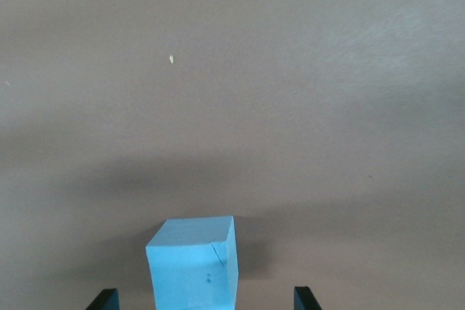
Distance from the jaw tips to the blue block at pixel (191,253) along the approach axis? Tell me briefly.

Around 1.3 in to go.

alignment move for the blue block at pixel (191,253)? Tell me briefly.

0.5 in to the left and 0.5 in up, then it's aligned.

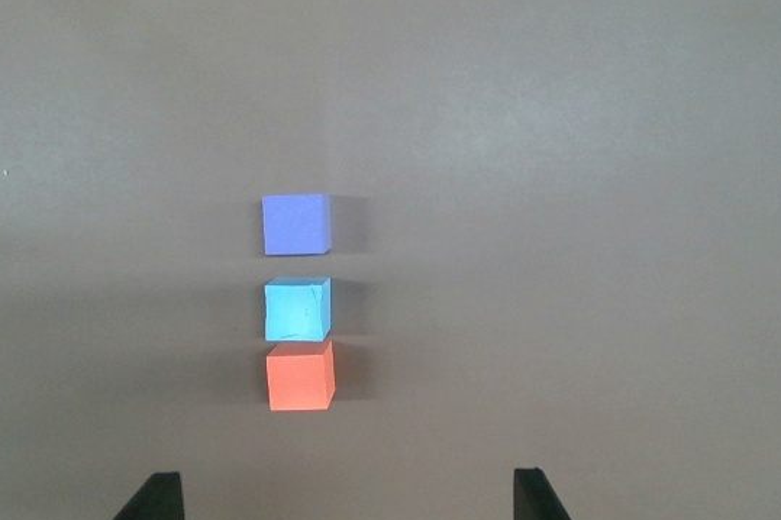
Distance from the jaw tips to the orange block at pixel (300,367) along the approach axis? Tell me briefly.

Around 16.5 in to go.

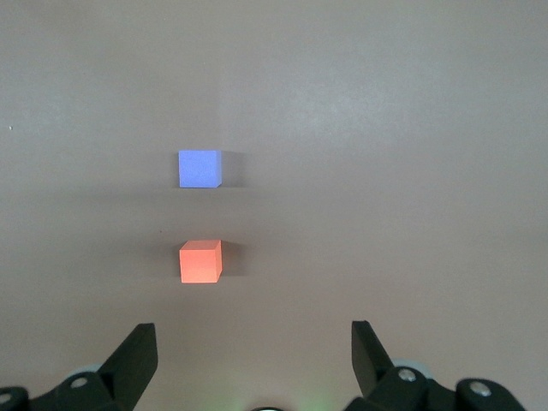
Distance from the jaw tips to the orange block at pixel (200,257) along the approach axis? Tell me briefly.

Around 15.6 in to go.

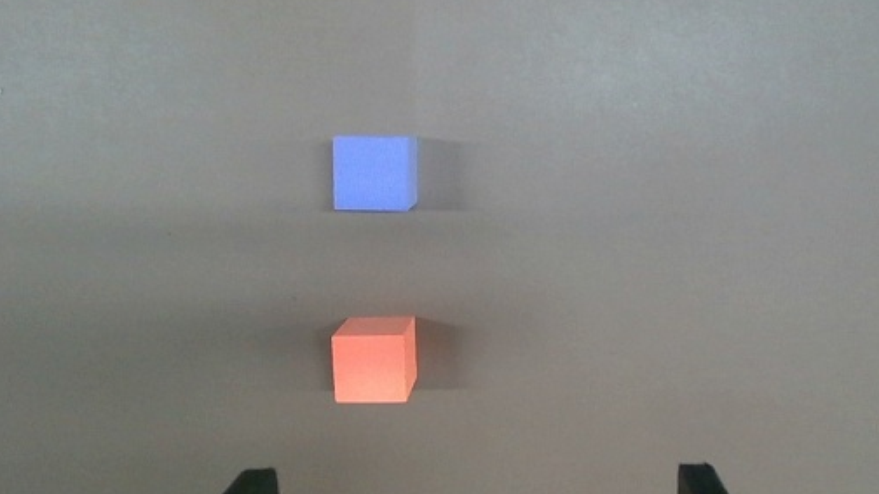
Distance from the jaw tips to the orange block at pixel (370,346) along the approach axis? Tell me briefly.

Around 15.9 in to go.

